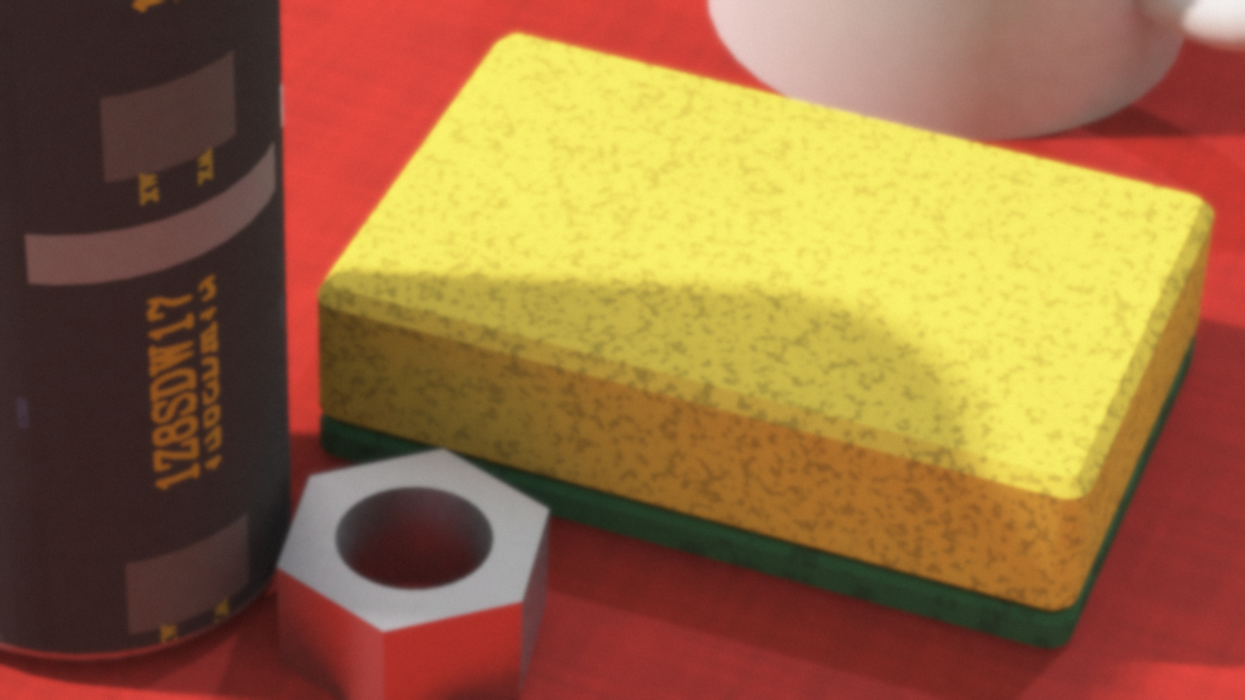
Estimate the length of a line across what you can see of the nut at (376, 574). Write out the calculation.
Real span ≈ 3.6 cm
Edges: (277, 574), (546, 574)
Span in the image = 546 − 277 = 269 px
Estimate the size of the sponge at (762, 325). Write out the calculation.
Real span ≈ 11.4 cm
Edges: (369, 219), (1160, 433)
Span in the image = √((1160 − 369)² + (433 − 219)²) = 819 px
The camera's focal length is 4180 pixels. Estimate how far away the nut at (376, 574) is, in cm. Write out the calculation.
Distance from the camera = focal length × real span / span in the image = 4180 × 3.6 / 269 = 55.9 cm
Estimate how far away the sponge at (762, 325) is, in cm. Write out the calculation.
Distance from the camera = focal length × real span / span in the image = 4180 × 11.4 / 819 = 58.2 cm
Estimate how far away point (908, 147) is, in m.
0.59
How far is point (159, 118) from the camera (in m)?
0.49
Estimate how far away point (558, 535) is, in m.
0.57
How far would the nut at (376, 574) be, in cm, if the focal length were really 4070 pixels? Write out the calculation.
Distance from the camera = focal length × real span / span in the image = 4070 × 3.6 / 269 = 54.5 cm
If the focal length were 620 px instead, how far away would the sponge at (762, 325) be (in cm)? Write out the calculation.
Distance from the camera = focal length × real span / span in the image = 620 × 11.4 / 819 = 8.6 cm
